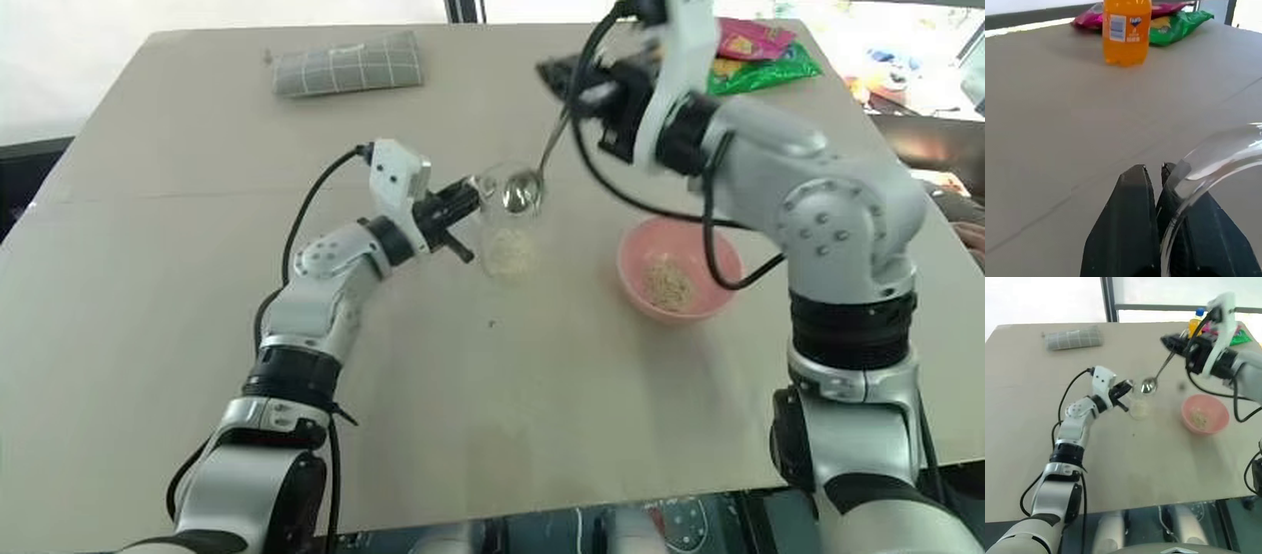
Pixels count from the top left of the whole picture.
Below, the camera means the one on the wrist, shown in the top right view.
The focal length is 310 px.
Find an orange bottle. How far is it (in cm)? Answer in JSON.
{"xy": [1126, 9], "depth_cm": 37.1}
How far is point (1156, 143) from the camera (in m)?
0.262
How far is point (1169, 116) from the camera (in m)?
0.304
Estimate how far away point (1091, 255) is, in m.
0.064
